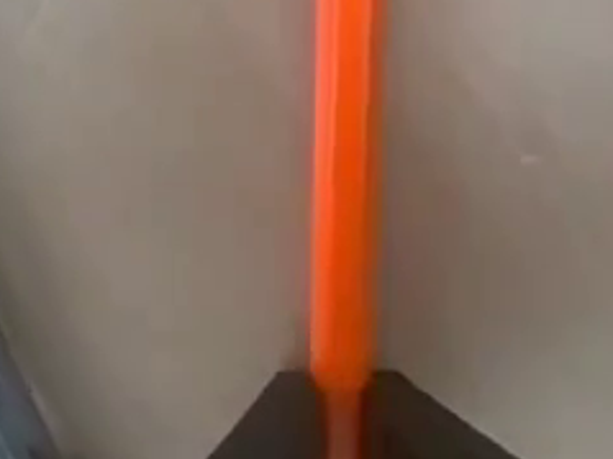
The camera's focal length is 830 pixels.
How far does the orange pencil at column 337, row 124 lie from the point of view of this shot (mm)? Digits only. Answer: 91
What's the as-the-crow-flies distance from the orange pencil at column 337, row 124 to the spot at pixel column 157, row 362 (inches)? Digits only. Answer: 1.5
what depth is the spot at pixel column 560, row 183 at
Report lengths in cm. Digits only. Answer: 9.7
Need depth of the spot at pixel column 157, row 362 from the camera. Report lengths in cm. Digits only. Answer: 10.2
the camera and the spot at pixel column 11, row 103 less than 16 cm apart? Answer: Yes
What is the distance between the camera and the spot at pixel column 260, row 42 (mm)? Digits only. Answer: 91
